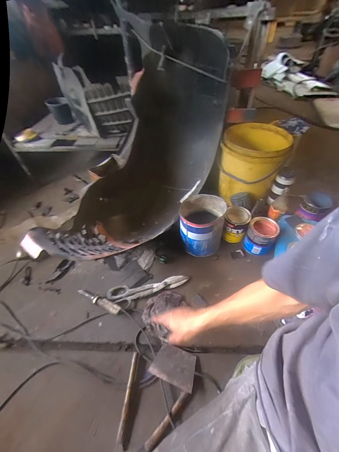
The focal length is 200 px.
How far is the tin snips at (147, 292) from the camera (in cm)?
70.2
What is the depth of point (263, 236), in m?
0.739
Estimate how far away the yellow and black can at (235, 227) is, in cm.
83.7
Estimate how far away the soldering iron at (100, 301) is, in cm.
68.6
